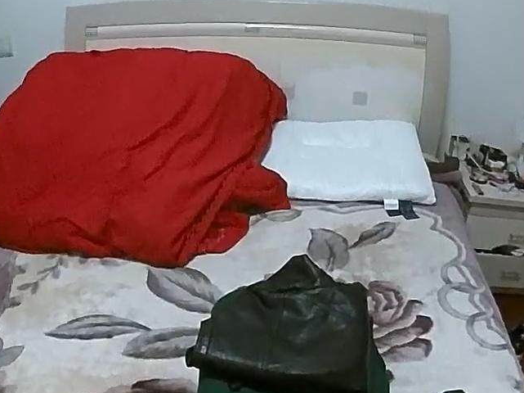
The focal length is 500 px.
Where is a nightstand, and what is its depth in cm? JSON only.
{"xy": [517, 223], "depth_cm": 155.9}
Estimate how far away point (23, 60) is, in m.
1.924
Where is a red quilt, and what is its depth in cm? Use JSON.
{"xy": [124, 157], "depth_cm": 134.4}
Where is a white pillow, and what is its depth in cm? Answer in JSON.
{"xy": [349, 161], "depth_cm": 155.4}
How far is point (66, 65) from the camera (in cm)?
157.5
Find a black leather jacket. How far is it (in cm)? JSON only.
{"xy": [291, 327], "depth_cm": 83.4}
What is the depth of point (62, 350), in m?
1.039
